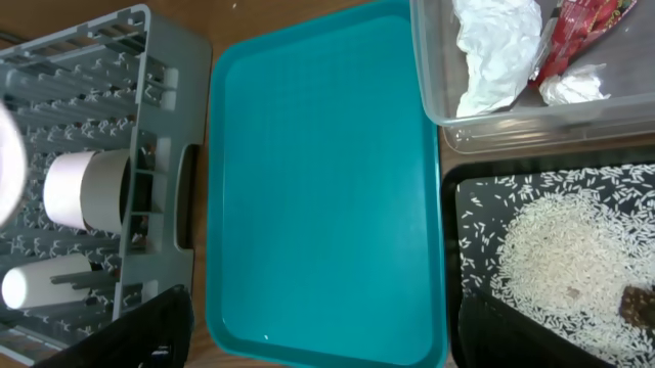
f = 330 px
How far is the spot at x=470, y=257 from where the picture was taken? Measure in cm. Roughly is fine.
32

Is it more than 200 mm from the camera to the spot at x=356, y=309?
Yes.

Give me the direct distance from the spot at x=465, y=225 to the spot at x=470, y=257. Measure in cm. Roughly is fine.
3

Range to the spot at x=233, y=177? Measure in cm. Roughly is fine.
46

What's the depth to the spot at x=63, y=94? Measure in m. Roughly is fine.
0.63

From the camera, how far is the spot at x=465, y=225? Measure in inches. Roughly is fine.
13

